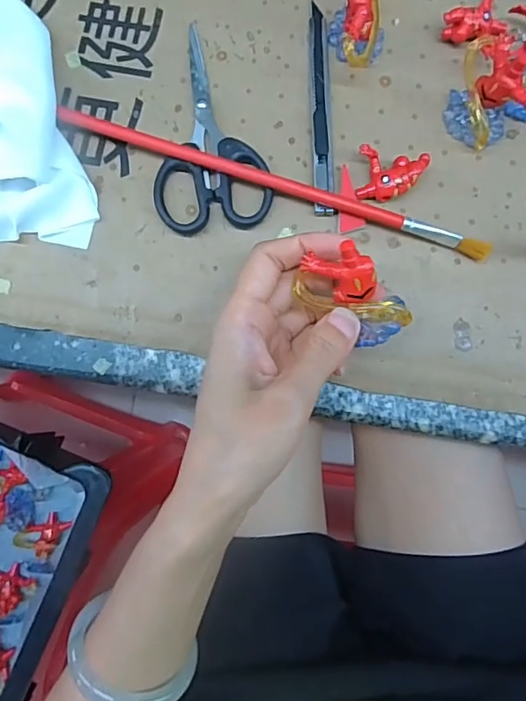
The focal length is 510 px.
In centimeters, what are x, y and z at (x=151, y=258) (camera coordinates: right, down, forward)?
(-6.3, -5.3, 28.7)

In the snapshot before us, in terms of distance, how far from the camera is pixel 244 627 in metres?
0.439

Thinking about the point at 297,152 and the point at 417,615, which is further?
the point at 417,615

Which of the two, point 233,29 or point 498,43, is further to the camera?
point 233,29

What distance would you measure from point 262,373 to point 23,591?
1.378 ft

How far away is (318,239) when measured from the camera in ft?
0.788

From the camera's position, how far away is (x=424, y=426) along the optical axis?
29.3 cm

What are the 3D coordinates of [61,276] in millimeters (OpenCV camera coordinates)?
(-114, -43, 285)

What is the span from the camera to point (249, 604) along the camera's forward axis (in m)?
0.448

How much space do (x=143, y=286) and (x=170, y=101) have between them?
11.4 centimetres

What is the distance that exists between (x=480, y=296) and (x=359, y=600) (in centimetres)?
28.1

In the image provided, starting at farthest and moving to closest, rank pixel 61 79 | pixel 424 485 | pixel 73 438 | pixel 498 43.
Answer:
1. pixel 73 438
2. pixel 424 485
3. pixel 61 79
4. pixel 498 43

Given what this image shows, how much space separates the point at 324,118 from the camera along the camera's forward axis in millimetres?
287

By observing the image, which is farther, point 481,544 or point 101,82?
point 481,544

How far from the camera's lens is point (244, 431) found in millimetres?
211

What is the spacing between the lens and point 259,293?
0.772 ft

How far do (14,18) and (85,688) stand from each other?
0.366 meters

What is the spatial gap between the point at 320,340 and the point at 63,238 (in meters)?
0.160

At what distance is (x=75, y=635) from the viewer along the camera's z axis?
279 mm

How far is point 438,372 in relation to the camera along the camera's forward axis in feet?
0.935

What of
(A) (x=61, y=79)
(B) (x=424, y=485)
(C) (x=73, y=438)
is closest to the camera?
(A) (x=61, y=79)

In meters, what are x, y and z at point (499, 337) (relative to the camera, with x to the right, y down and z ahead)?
(0.131, -0.008, 0.286)

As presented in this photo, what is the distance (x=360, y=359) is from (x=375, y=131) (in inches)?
5.35
